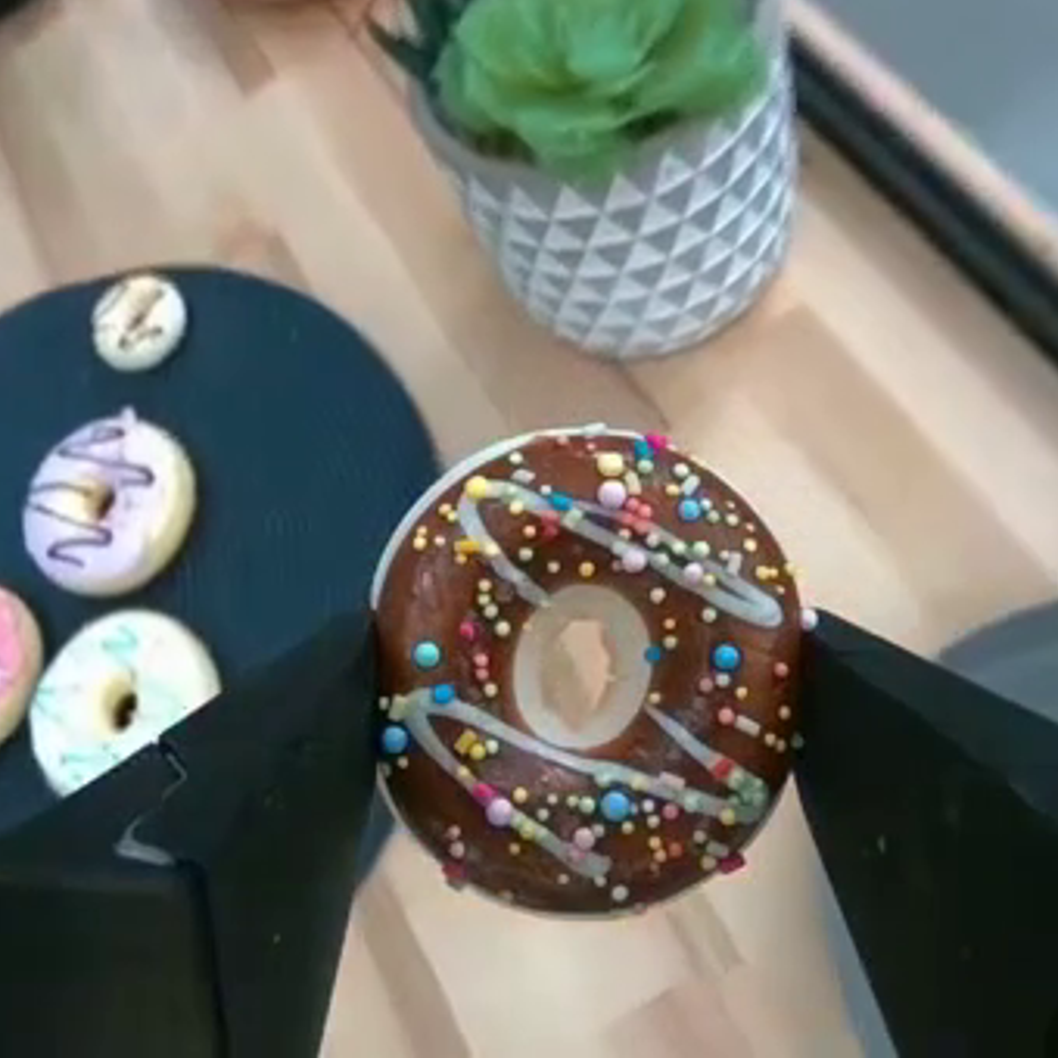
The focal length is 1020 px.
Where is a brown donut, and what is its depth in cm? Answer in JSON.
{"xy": [589, 807], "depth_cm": 9.5}
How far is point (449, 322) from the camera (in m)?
0.47
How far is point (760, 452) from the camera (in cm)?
40.2
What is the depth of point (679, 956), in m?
0.35
